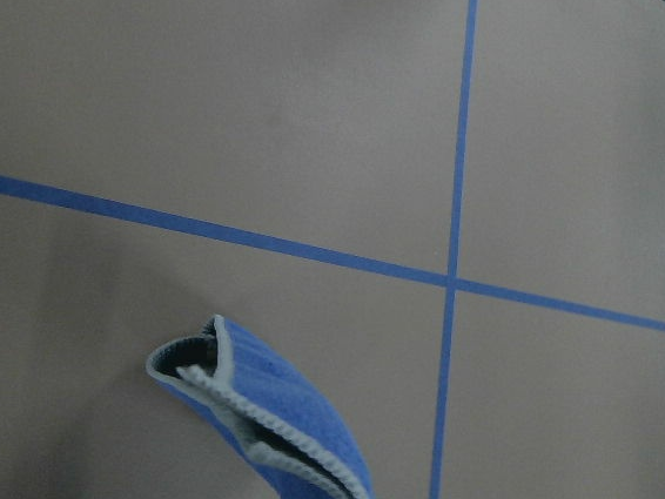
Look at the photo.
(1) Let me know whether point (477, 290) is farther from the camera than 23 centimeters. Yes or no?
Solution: Yes.
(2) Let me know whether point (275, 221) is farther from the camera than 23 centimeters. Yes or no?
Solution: Yes.
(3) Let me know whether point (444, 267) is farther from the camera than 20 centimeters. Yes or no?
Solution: Yes.
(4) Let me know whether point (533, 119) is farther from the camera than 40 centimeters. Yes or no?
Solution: Yes.
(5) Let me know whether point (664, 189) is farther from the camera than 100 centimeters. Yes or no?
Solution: No.
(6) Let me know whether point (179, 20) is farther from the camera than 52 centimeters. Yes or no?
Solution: No.
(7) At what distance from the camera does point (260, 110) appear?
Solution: 38.4 centimeters.
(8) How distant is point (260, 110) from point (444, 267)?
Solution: 19.8 centimeters.
